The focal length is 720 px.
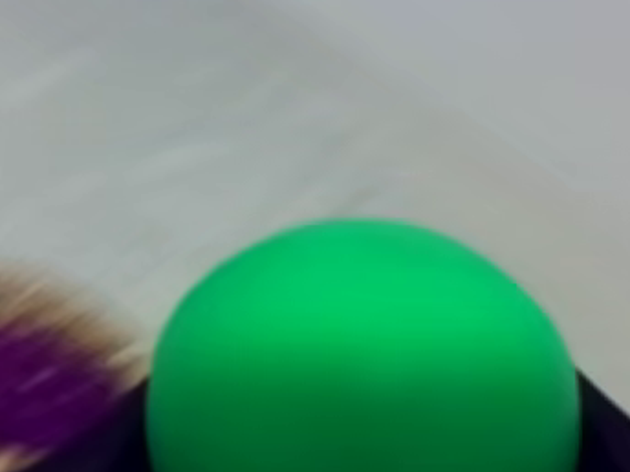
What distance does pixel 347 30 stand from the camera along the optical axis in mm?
496

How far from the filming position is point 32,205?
42.0cm

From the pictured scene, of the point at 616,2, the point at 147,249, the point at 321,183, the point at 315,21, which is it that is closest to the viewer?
the point at 616,2

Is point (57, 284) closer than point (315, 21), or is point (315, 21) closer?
point (57, 284)

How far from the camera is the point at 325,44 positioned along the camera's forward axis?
0.51 metres

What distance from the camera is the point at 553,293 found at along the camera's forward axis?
0.44 metres

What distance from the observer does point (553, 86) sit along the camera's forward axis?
0.42m

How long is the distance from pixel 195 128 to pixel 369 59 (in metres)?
0.13

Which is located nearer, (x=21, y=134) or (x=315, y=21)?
(x=21, y=134)

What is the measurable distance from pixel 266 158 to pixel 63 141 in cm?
13.5

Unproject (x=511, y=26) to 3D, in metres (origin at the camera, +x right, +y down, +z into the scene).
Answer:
(0.121, -0.131, 0.419)

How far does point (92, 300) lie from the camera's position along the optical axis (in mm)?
396

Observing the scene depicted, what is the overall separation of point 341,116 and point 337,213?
0.08 meters

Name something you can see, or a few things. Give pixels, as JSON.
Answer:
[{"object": "pear", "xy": [359, 375]}]

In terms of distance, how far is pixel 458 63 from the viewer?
0.46m

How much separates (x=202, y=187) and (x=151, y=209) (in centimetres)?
3.6

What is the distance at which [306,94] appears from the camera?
48.7cm

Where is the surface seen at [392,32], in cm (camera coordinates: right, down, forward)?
(5.2, -14.1, 47.6)
